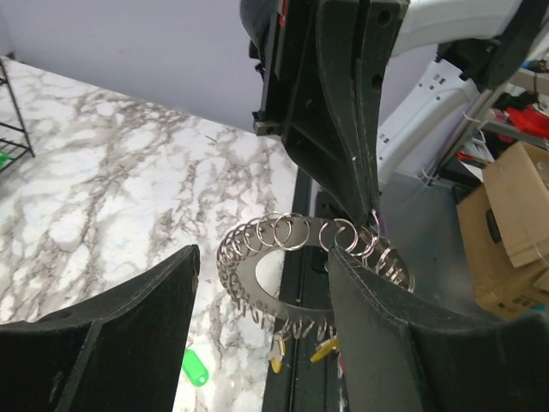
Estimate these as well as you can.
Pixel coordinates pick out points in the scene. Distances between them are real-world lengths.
[request] how far away is point 518,96 from point 298,148
[reply] 1463 millimetres
[request] how far away is point 121,243 from point 302,15
[reply] 439 millimetres
[request] how far away is point 89,240 from point 94,343
[reply] 495 millimetres
[request] From the camera, how far is point 89,240?
[reply] 494 millimetres
[request] depth of point 298,148 relative to point 431,319, how much more
[reply] 161 millimetres
[request] How much more distant than point 94,343 is point 302,15?
[reply] 112 millimetres
[request] Tell me: point 518,96 or point 121,243, which is nearer the camera?
[reply] point 121,243
